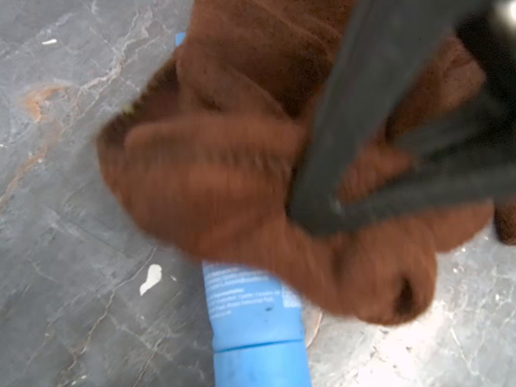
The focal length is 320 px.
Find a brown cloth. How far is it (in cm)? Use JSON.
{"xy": [200, 152], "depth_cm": 8.9}
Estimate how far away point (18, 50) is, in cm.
13.3
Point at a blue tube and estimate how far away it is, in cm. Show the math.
Position in the image: (263, 380)
Endpoints: (214, 356), (306, 346)
Span in pixels = sqrt((306 - 214)^2 + (356 - 346)^2) = 93 px
Real span: about 2.6 cm
Depth = focal length * real span / span in pixels = 320 * 2.6 / 93 = 8.9 cm
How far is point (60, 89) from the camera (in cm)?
13.2
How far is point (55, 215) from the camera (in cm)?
12.2
